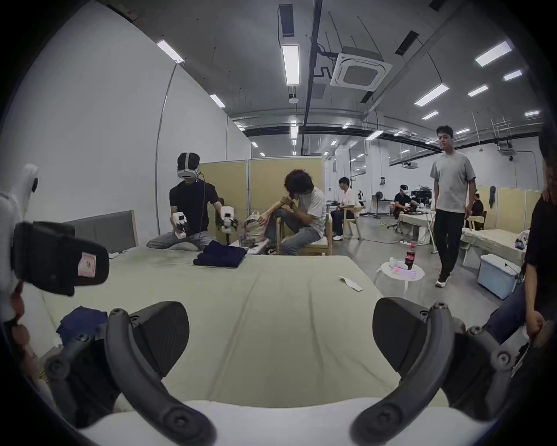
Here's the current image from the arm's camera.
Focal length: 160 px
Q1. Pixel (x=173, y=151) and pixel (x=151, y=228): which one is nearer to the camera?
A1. Pixel (x=151, y=228).

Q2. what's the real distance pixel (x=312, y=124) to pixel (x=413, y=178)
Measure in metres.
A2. 5.94 m.

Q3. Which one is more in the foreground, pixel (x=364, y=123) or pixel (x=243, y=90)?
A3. Pixel (x=243, y=90).

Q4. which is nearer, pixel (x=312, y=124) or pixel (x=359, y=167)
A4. Pixel (x=312, y=124).

